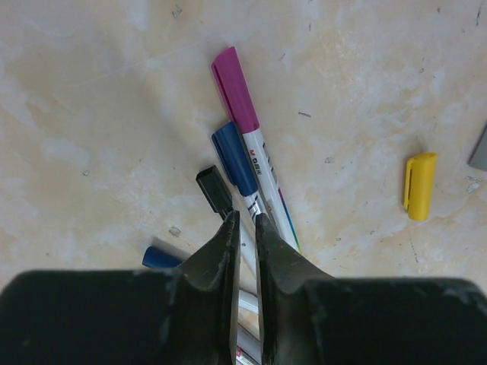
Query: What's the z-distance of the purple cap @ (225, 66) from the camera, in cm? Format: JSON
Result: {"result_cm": 14.5}
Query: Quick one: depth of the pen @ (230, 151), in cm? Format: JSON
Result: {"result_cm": 15.9}
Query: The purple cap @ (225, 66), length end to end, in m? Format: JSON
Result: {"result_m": 0.041}
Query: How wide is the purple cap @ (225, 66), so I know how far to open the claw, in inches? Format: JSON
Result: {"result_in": 0.6}
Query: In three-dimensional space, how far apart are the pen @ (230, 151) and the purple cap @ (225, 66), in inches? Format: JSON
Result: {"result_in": 1.7}
